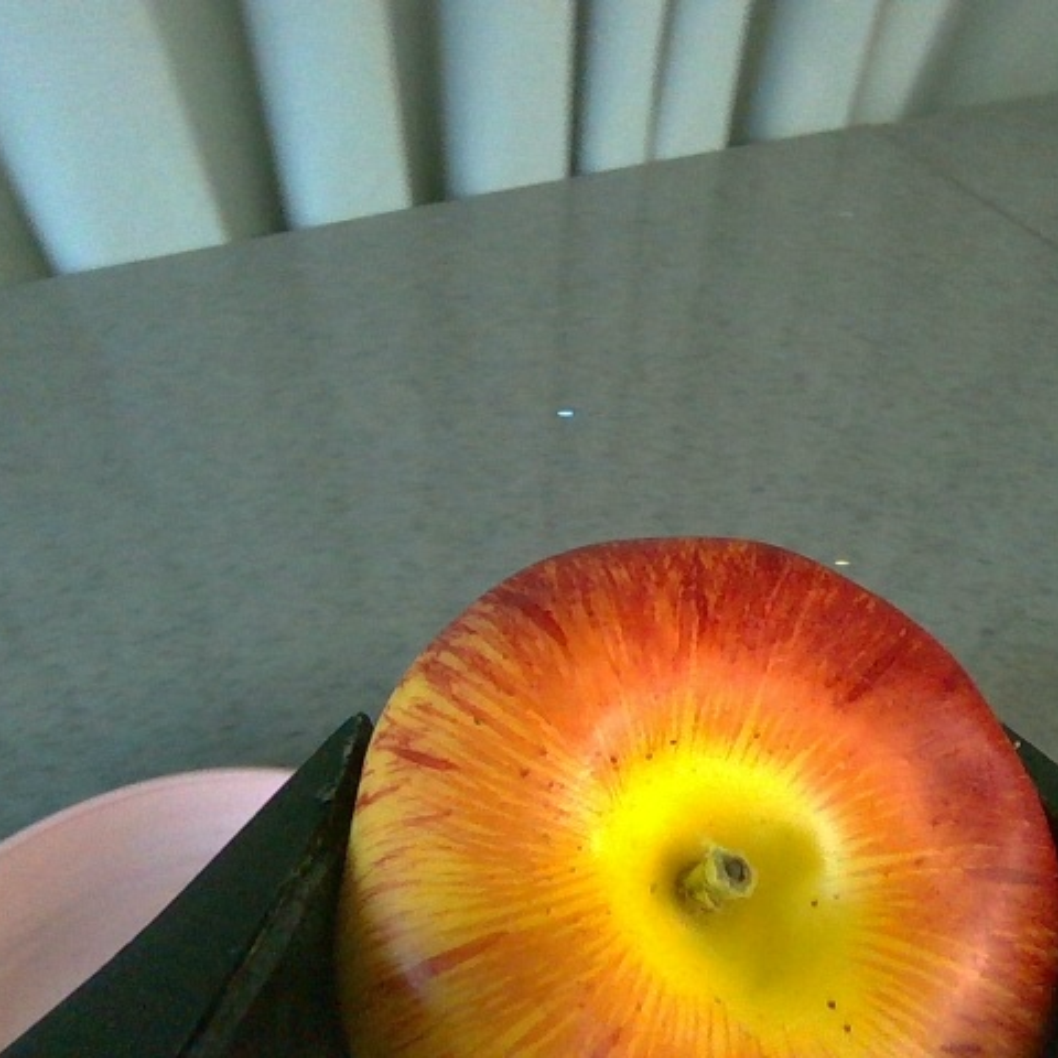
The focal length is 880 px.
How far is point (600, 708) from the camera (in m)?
0.07
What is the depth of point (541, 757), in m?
0.07
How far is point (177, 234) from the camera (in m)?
0.47
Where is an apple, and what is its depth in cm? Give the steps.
Position in the image: (693, 803)
Edge pixels: (360, 797), (1037, 797)
Span in the image = 1037 − 360 = 677 px
Actual span ≈ 5.8 cm
Depth = focal length × actual span ÷ span in the image = 880 × 5.8 ÷ 677 = 7.5 cm
